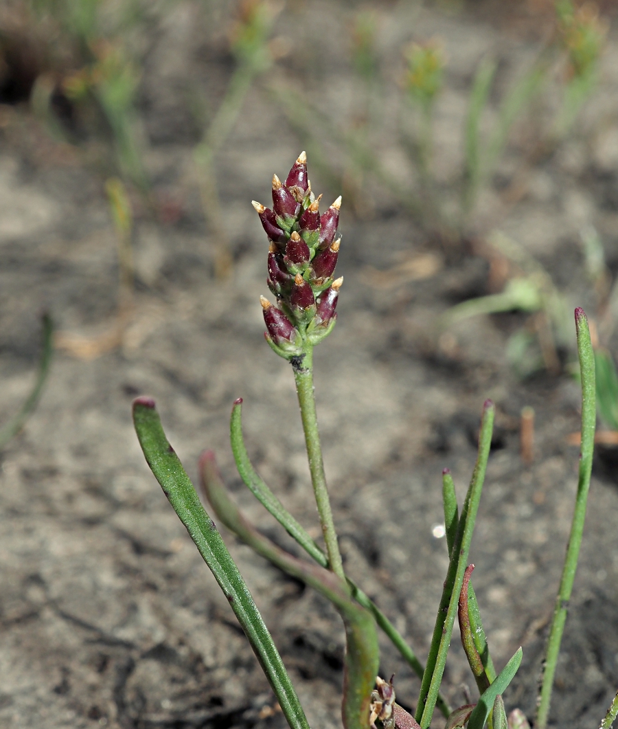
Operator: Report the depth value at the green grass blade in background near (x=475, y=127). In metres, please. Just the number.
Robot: 0.156
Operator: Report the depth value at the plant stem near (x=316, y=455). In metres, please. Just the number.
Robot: 0.075
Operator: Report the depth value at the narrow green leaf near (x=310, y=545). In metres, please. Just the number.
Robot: 0.081
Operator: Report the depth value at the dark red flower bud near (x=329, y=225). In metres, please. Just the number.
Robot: 0.071
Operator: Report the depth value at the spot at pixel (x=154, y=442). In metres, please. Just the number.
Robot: 0.071
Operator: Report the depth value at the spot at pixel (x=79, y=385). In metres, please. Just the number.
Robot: 0.141
